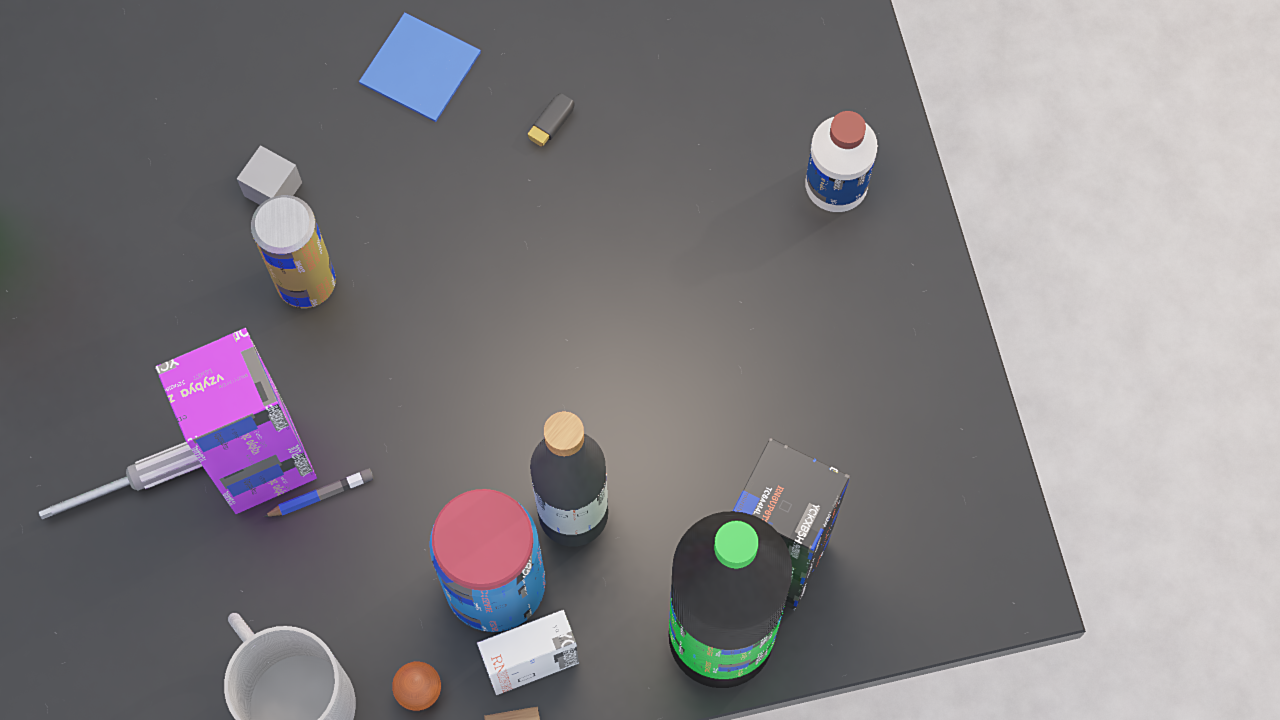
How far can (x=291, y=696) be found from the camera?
173.9 cm

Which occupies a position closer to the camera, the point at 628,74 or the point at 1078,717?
the point at 628,74

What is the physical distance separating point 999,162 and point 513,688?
4.483ft

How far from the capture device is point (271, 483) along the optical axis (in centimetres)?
176.6

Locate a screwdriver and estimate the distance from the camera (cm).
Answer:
(139, 476), 178.4 cm

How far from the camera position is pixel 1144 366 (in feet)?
9.029

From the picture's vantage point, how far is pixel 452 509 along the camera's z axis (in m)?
1.638

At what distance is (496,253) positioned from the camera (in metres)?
1.876

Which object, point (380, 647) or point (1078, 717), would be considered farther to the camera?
point (1078, 717)

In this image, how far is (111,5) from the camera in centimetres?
196.0

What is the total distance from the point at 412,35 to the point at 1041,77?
1221 mm

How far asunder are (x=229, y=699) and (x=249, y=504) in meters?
0.206

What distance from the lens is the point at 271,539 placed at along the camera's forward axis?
1788mm

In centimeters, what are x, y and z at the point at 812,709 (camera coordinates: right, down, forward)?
(21.4, 43.3, 260.2)

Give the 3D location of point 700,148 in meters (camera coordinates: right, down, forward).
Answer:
(0.055, -0.192, 1.910)

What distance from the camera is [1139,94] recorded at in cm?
288.4

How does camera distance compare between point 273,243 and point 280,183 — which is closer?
point 273,243

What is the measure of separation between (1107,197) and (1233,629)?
1.974 ft
